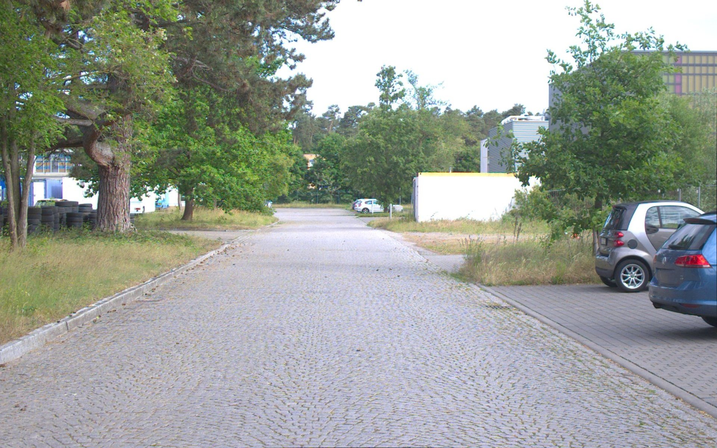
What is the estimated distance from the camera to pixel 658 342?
14715 millimetres

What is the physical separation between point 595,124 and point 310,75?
18.7 metres

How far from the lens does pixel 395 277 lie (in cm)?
2525

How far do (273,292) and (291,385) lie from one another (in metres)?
10.4

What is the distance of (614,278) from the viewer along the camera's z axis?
76.4 feet

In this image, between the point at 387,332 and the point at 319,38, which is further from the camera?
the point at 319,38

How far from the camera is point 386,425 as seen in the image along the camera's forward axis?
8.59 meters

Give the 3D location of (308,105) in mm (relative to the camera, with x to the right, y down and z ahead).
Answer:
(-1650, -3916, 44346)

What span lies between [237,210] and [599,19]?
163 ft

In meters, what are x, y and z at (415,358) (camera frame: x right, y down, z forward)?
(0.57, 1.34, 12.43)

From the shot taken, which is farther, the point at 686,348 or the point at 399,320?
the point at 399,320

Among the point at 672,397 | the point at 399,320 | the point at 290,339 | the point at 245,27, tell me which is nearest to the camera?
the point at 672,397

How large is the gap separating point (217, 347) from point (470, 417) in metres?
4.59

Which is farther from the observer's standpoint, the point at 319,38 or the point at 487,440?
the point at 319,38

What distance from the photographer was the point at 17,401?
9.73m

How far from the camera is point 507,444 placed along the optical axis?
8.04 m

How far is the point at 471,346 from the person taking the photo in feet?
44.6

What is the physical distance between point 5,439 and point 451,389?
3.65 metres

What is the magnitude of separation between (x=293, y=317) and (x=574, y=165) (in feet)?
32.8

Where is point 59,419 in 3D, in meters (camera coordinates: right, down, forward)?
(-2.07, 1.39, 8.96)

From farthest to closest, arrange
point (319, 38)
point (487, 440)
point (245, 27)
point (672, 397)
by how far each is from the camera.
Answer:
point (319, 38)
point (245, 27)
point (672, 397)
point (487, 440)

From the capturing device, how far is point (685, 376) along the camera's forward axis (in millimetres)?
11915

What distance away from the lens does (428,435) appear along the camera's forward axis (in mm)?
8277
